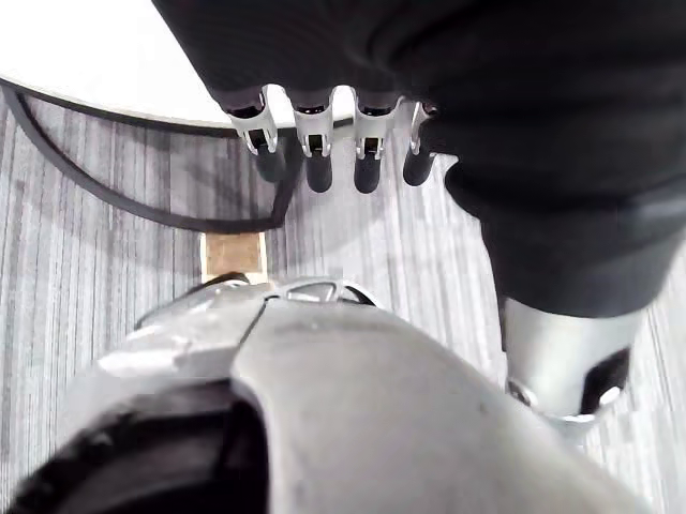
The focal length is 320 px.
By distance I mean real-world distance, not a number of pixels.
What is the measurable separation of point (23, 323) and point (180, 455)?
58.6 cm

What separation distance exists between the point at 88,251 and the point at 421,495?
65.2 centimetres

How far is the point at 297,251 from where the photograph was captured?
0.577 metres

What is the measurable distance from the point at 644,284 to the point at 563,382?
43mm

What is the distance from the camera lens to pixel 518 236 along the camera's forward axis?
0.073m

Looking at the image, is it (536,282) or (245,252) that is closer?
(536,282)

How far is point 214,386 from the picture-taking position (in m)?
0.172

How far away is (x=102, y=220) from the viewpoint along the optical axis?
1.831 ft

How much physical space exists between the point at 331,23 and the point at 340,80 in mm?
20

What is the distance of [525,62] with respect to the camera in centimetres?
4.9

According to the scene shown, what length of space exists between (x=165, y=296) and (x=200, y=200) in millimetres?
179

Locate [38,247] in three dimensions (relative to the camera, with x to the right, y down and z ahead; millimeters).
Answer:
(-520, -32, 536)

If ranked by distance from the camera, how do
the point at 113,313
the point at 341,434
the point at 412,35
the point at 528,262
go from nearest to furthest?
1. the point at 412,35
2. the point at 528,262
3. the point at 341,434
4. the point at 113,313

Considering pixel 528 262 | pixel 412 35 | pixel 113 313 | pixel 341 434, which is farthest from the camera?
pixel 113 313

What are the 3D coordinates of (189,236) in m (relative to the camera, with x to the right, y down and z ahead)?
(-0.289, -0.055, 0.576)

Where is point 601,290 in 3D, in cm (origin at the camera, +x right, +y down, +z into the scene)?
(5.6, 0.5, 7.2)

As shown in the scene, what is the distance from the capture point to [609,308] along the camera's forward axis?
75mm

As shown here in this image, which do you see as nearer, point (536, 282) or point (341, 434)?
point (536, 282)

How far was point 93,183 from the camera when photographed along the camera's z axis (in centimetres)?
56.6

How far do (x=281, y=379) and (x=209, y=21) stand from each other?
118 millimetres

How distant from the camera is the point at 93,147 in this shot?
0.578 metres

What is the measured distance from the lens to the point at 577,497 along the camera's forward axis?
10.5cm
